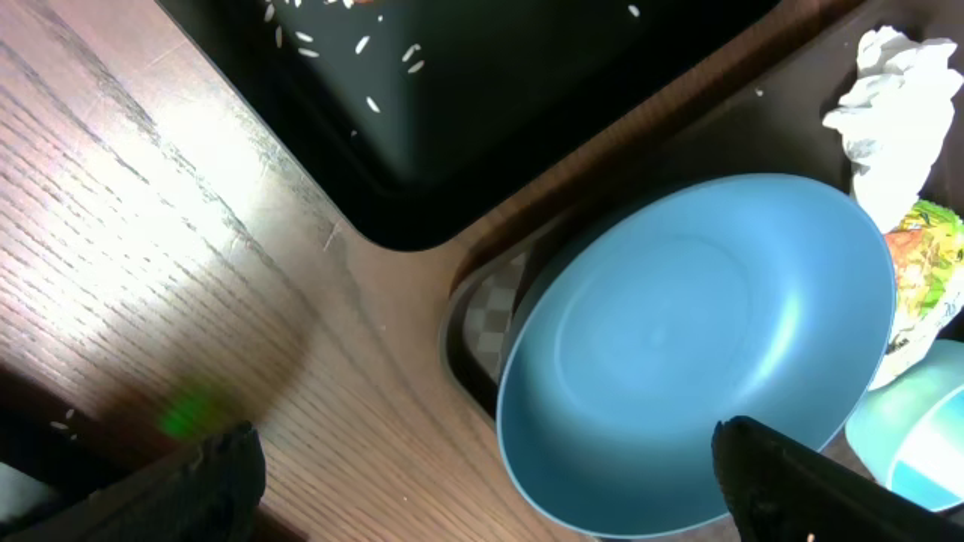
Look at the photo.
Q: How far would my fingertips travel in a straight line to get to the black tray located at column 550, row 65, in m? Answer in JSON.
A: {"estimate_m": 0.161}
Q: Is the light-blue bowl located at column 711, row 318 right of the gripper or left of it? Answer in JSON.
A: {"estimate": "right"}
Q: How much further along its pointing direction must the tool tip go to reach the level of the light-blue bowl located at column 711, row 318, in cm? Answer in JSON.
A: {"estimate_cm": 16.1}
